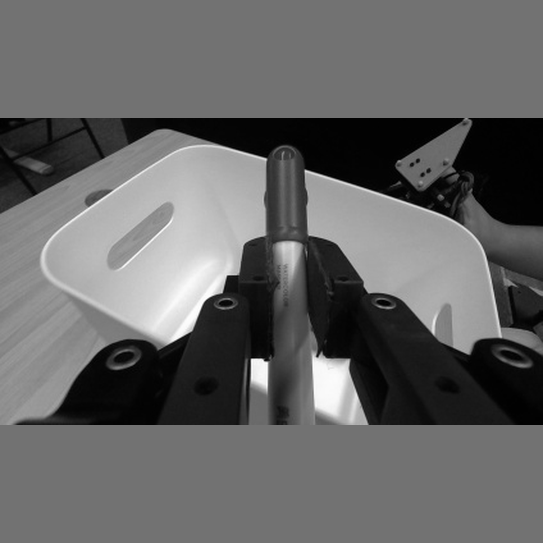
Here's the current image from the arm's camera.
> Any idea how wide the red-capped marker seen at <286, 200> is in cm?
1.9 cm.
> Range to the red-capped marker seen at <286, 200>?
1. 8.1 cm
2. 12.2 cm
2. 12.2 cm
